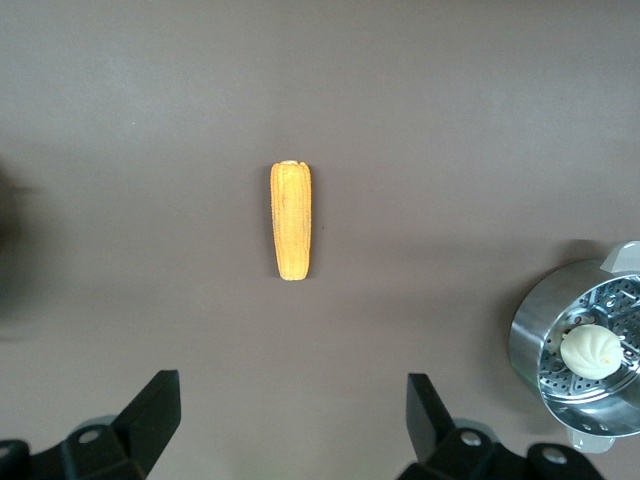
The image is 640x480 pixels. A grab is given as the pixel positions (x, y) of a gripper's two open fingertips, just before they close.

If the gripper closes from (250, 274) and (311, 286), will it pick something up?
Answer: No

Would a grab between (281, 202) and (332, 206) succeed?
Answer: No

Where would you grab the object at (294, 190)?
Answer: [[266, 220], [318, 220]]

